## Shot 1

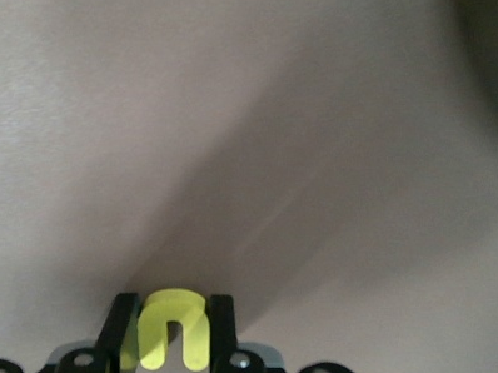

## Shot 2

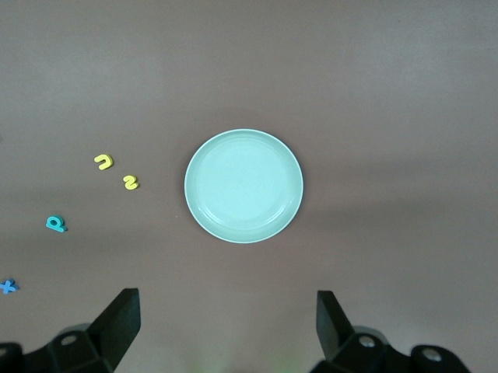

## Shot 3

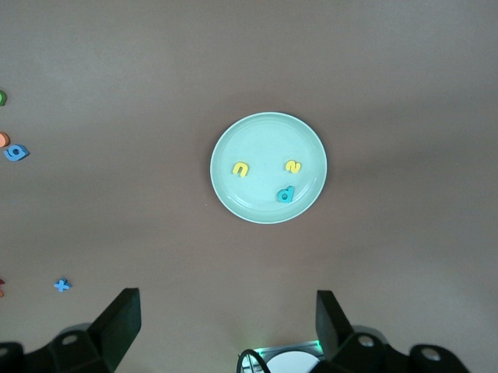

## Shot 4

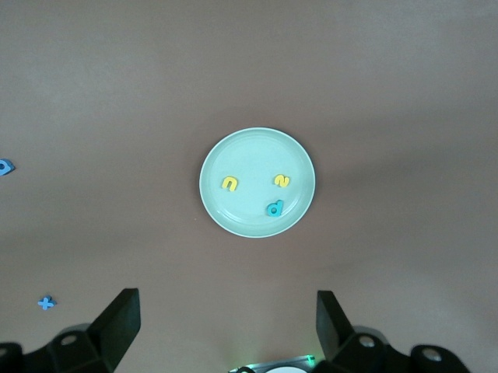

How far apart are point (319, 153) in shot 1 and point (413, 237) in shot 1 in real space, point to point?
0.046 m.
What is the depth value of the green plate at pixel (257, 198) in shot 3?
0.550 m.
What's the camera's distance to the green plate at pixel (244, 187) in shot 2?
0.525 m.
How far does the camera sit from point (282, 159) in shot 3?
0.527 m.
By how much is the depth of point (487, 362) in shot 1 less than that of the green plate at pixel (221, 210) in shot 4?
0.353 m.
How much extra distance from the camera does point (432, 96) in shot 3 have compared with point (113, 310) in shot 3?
0.372 m.
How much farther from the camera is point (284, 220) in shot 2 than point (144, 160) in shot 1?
0.377 m.
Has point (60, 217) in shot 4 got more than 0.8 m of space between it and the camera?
No.
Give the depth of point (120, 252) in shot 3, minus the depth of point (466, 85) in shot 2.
0.098 m.
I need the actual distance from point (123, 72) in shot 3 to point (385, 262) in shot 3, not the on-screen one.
0.595 m.
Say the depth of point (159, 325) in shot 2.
0.597 m.
